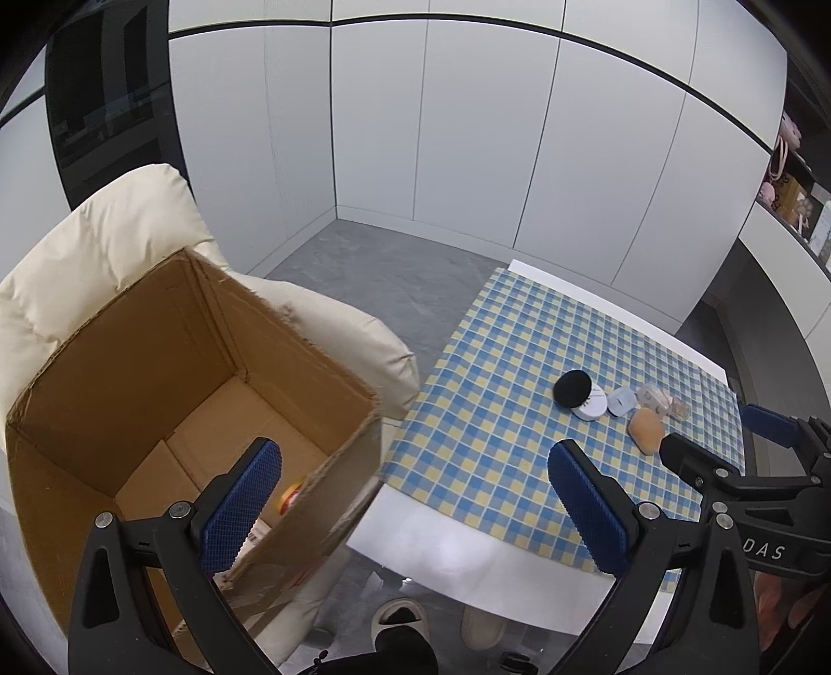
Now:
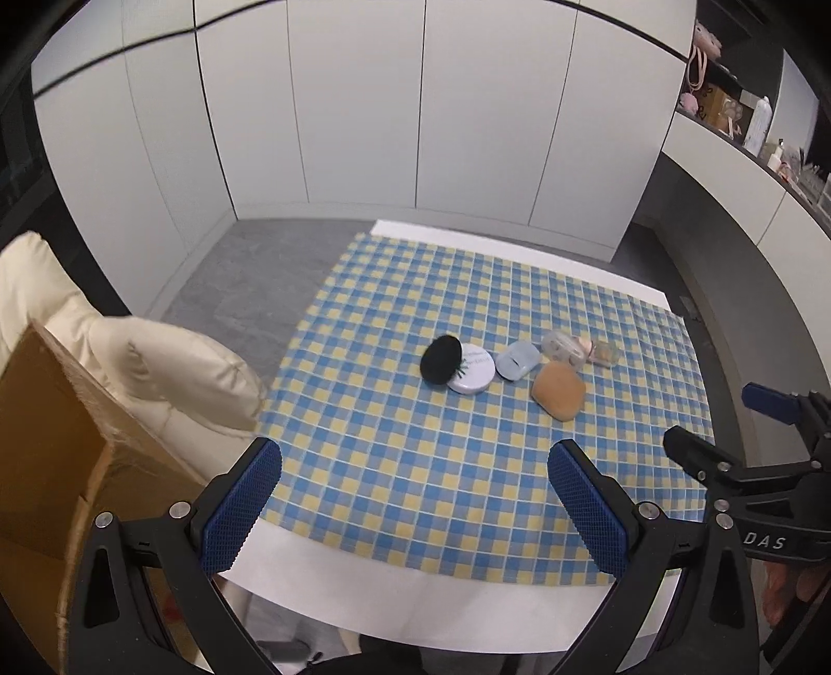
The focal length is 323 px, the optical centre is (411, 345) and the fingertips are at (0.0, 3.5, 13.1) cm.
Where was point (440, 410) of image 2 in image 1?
[565, 428]
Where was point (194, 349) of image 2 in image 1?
[369, 330]
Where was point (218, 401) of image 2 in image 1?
[380, 383]
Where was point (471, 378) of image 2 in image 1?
[591, 408]
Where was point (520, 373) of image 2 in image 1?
[622, 411]
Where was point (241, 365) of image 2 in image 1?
[412, 356]
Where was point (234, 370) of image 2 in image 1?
[406, 359]
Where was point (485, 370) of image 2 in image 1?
[601, 404]
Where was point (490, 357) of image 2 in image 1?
[604, 394]
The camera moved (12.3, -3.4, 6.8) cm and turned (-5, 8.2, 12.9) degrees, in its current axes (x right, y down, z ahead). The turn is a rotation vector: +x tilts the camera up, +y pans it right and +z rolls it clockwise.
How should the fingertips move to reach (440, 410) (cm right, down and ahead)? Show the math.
In image 1: (565, 428)
Lens distortion: too large to triangulate
Depth by eye ~ 31.9 cm
Right of the camera = (x - centre x) * depth / focal length = (440 - 411) * 31.9 / 323 = 2.9 cm
Down from the camera = (y - centre y) * depth / focal length = (410 - 345) * 31.9 / 323 = 6.4 cm
Offset = (right, down, depth) - fingertips = (2.9, 6.4, 31.9) - (0.0, 3.5, 13.1) = (2.9, 2.9, 18.8) cm
Would the fingertips close on that exact spot? no
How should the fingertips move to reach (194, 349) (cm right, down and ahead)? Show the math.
In image 1: (369, 330)
Lens distortion: too large to triangulate
Depth by eye ~ 27.3 cm
Right of the camera ~ -22.0 cm
Down from the camera ~ 0.4 cm
Offset = (right, down, depth) - fingertips = (-22.0, 0.4, 27.3) - (0.0, 3.5, 13.1) = (-22.0, -3.1, 14.2) cm
Would the fingertips close on that exact spot? no
